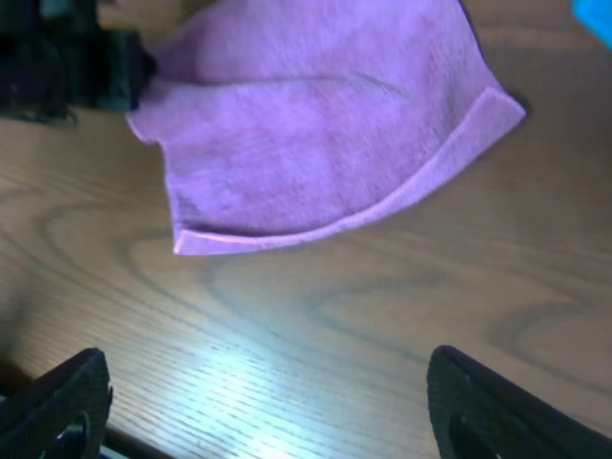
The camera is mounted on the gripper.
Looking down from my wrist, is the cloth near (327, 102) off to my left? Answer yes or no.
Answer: no
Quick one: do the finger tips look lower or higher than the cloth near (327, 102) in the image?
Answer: lower
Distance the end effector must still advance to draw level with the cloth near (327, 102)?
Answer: 29.4cm
